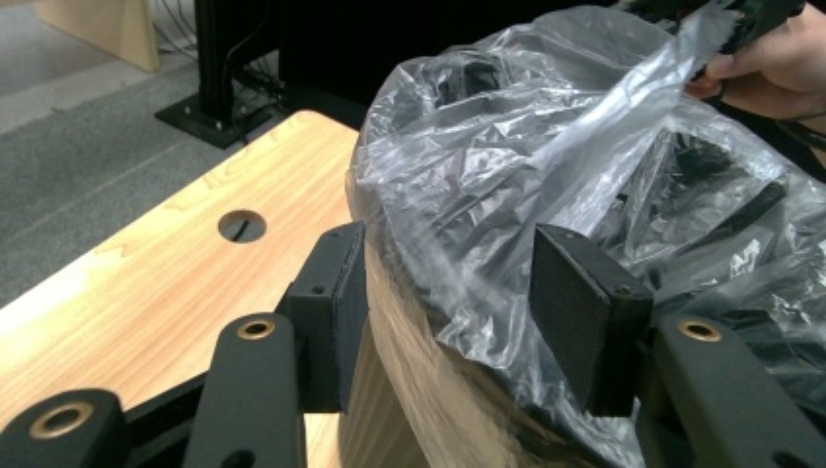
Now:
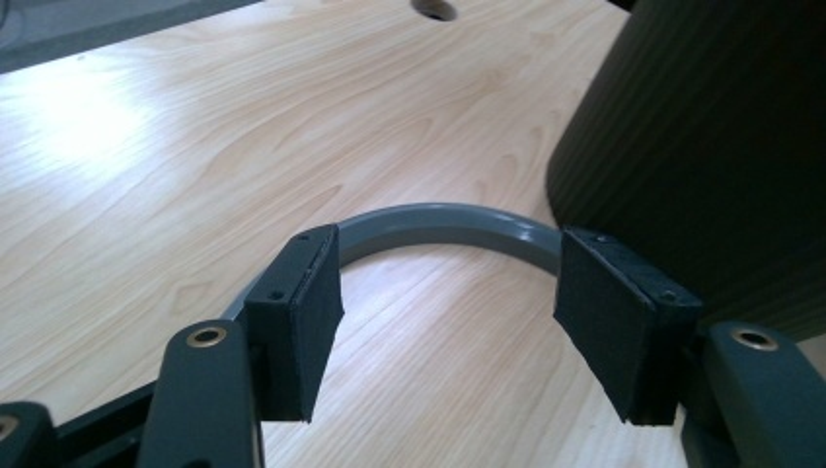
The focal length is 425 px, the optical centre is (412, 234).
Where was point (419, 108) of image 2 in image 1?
hidden
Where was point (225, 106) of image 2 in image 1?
out of view
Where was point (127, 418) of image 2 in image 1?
on the gripper
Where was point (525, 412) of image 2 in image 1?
out of view
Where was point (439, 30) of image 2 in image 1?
[245, 257]
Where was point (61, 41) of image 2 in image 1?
out of view
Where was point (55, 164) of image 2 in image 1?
out of view
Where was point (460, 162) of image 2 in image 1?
hidden
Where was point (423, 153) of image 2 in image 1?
hidden
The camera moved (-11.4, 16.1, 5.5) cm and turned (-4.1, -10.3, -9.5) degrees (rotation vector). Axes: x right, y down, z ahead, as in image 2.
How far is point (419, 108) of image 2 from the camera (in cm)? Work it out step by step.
Match in image 1: hidden, so can't triangulate
Estimated depth ≈ 31.8 cm
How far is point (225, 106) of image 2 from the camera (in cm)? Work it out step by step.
Match in image 1: out of view, so can't triangulate
Estimated depth ≈ 27.3 cm
